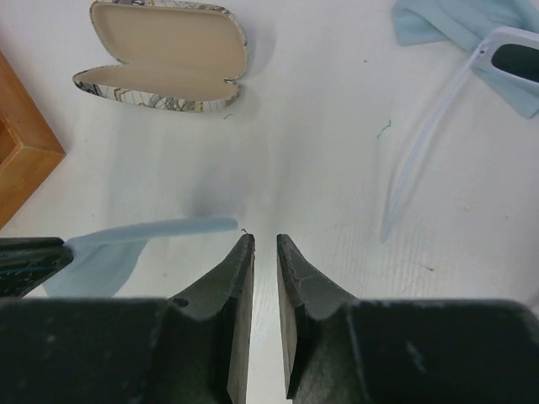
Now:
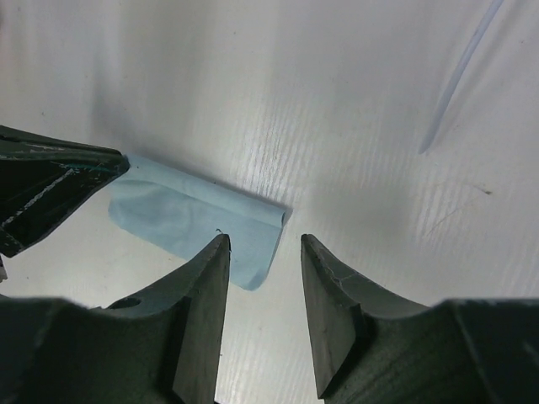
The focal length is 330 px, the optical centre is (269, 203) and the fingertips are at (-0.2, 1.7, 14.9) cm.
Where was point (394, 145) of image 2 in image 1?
[364, 238]
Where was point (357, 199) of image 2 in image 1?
[341, 277]
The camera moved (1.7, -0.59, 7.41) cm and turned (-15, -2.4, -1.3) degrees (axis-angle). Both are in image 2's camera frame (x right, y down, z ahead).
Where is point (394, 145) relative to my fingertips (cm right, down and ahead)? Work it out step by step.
In image 1: (364, 238)
Lens distortion: small
With the camera's turn undone = (364, 238) rotated by (15, 2.4, 1.3) degrees = (380, 153)
Disparity in x = 380 - 394 = -14 px
Pixels from centre = 380 - 269 = 111 px
Depth = (focal length * move right - pixels from centre * move ahead) / disparity = (330 * 1.7 - 111 * 7.41) / (-14) = (561 - 822.51) / (-14) = -261.51 / (-14) = 18.7 cm
Right of the camera = (x - centre x) * depth / focal length = (394 - 269) * 18.7 / 330 = 7.1 cm
Down from the camera = (y - centre y) * depth / focal length = (145 - 203) * 18.7 / 330 = -3.3 cm
Offset = (right, down, depth) - fingertips = (7.1, -3.3, 18.7) - (-0.2, 1.7, 14.9) = (7.3, -5.0, 3.8) cm
If I closed now, would that point be between the fingertips? no
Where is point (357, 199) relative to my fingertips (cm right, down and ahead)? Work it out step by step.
In image 1: (341, 277)
Lens distortion: small
With the camera's turn undone = (341, 277) rotated by (15, 2.4, 1.3) degrees = (353, 191)
Disparity in y = 191 - 199 = -8 px, too small to triangulate
Depth ~ 19.1 cm
Right of the camera = (x - centre x) * depth / focal length = (357 - 269) * 19.1 / 330 = 5.1 cm
Down from the camera = (y - centre y) * depth / focal length = (199 - 203) * 19.1 / 330 = -0.2 cm
Offset = (right, down, depth) - fingertips = (5.1, -0.2, 19.1) - (-0.2, 1.7, 14.9) = (5.3, -1.9, 4.2) cm
If I closed now, would that point be between the fingertips? no
